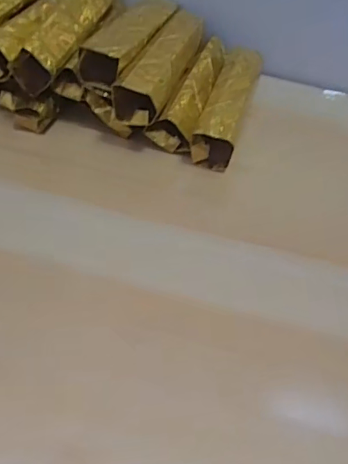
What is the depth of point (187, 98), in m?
0.366
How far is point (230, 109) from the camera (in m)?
0.360
